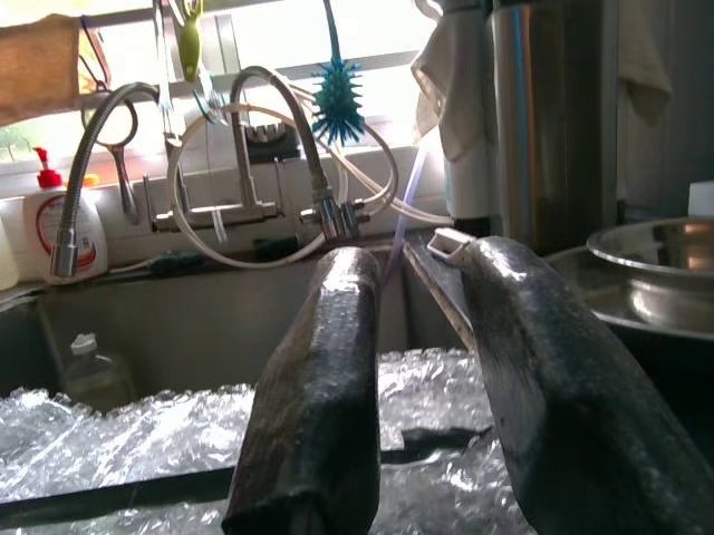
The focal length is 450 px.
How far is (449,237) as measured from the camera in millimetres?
465

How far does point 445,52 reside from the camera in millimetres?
485

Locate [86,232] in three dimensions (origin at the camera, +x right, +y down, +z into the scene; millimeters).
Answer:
(-376, -37, 628)

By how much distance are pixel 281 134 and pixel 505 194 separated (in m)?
0.351

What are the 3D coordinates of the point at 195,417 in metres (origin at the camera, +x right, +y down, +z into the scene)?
(-0.065, 0.067, 0.185)

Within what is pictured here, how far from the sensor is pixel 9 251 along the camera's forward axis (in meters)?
0.662

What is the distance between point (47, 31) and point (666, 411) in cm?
79.5

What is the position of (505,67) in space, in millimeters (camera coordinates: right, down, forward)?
(145, -177, 404)

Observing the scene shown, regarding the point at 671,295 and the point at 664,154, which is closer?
the point at 671,295

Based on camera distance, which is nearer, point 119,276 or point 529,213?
point 529,213

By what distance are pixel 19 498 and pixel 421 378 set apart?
0.152 meters

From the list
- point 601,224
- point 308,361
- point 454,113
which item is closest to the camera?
point 308,361

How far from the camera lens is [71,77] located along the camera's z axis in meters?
0.624

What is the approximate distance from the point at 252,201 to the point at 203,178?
0.309 feet

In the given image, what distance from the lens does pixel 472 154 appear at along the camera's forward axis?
0.492m

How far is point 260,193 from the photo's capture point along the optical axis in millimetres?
621

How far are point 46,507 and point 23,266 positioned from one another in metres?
0.661

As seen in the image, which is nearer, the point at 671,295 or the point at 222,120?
the point at 671,295

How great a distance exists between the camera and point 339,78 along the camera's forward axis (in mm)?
464

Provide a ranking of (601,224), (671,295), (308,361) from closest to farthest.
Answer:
(308,361), (671,295), (601,224)

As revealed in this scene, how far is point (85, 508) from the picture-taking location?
5.73 inches

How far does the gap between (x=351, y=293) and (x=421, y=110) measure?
56.9 centimetres

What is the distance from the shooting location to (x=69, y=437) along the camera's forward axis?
18.3 cm
